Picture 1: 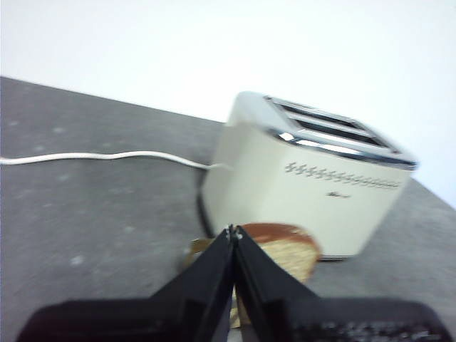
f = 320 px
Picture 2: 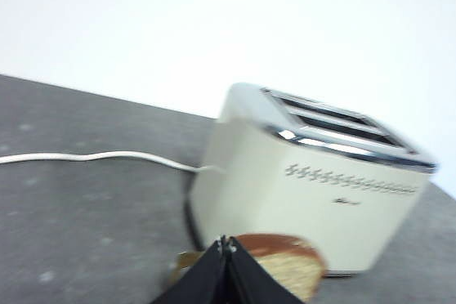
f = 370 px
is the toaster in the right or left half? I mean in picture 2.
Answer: right
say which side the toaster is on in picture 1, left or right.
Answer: right
